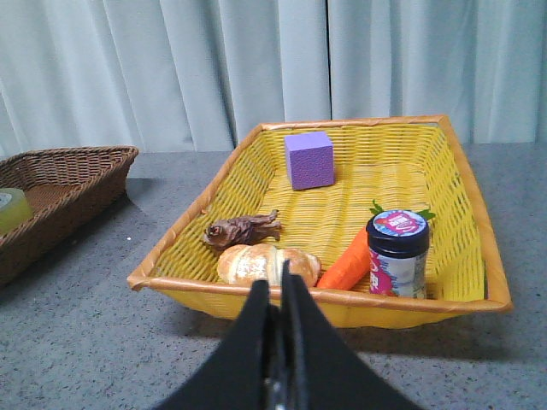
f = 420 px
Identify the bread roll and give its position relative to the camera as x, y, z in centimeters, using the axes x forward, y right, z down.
(36.5, -2.3, 6.0)
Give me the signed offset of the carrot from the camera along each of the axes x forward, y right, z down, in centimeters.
(38.3, 7.4, 6.4)
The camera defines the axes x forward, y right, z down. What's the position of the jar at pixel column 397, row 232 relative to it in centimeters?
(32.8, 9.9, 2.9)
